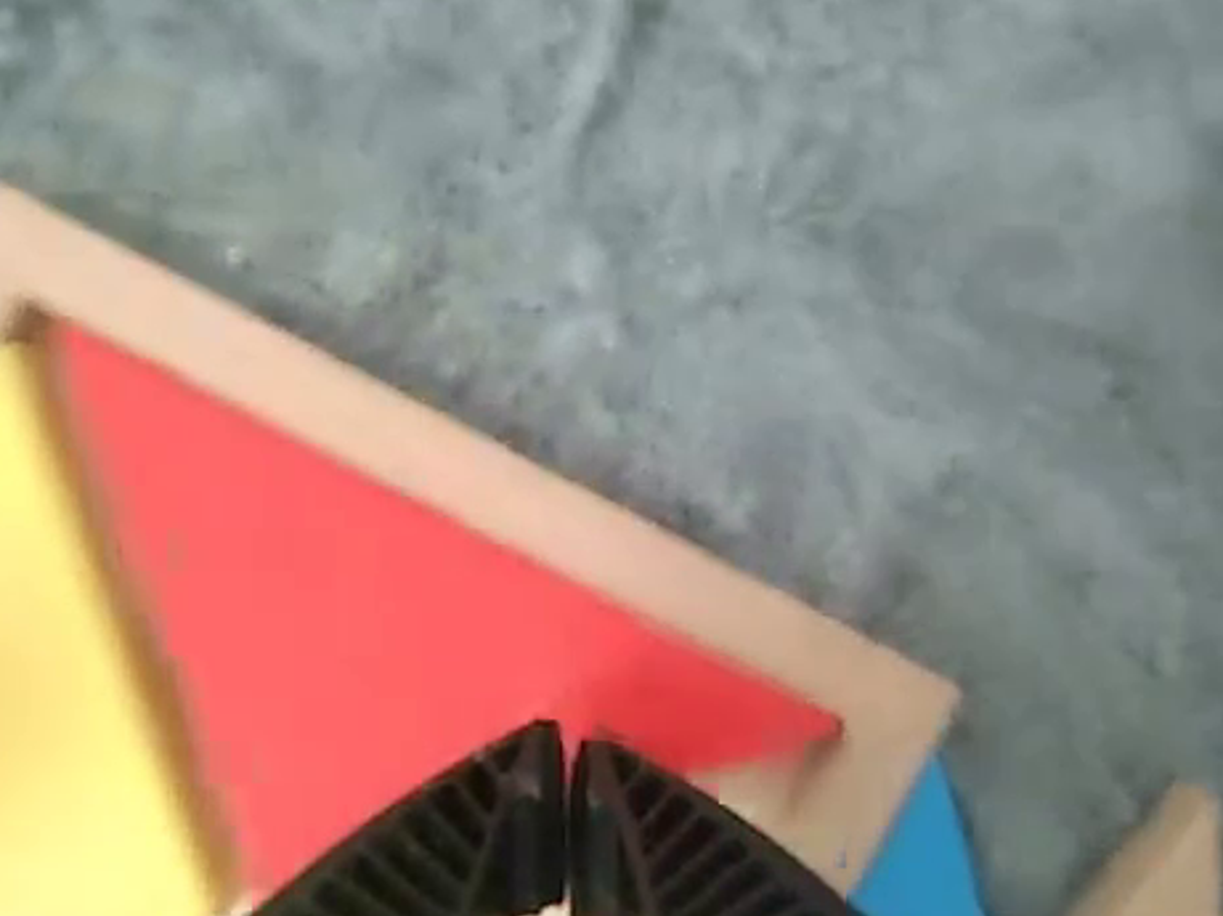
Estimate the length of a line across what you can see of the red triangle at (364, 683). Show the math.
Real size ≈ 4.8 cm
Opposite edges: (258, 892), (450, 517)
Size in the image = √((450 − 258)² + (892 − 517)²) = 421 px
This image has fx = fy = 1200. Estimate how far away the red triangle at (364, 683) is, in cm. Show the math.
Depth = focal length × real size ÷ size in the image = 1200 × 4.8 ÷ 421 = 13.7 cm
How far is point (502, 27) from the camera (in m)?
0.138
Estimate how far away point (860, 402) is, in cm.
14.2
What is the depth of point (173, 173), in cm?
13.9
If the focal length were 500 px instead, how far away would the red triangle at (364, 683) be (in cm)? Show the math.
Depth = focal length × real size ÷ size in the image = 500 × 4.8 ÷ 421 = 5.7 cm
